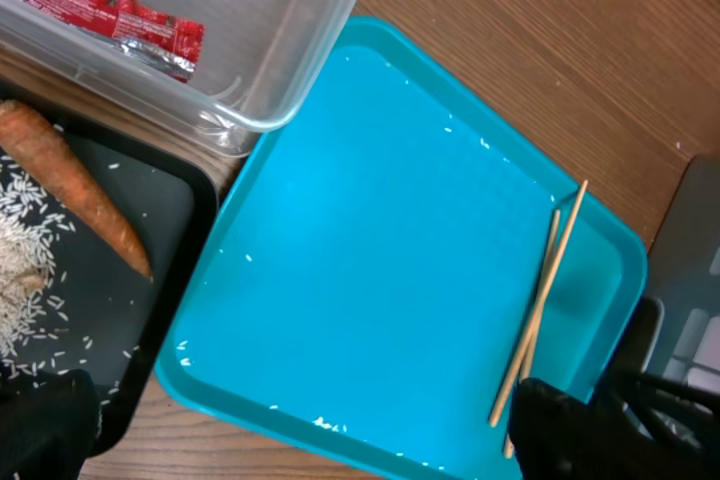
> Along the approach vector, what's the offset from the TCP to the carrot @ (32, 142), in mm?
It's 163 mm.
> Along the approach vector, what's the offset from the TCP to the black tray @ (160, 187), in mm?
It's 197 mm.
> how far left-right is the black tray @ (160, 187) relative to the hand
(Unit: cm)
9.4 cm to the left, more or less.
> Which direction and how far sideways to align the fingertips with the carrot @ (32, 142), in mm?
Best guess: 149 mm to the left.
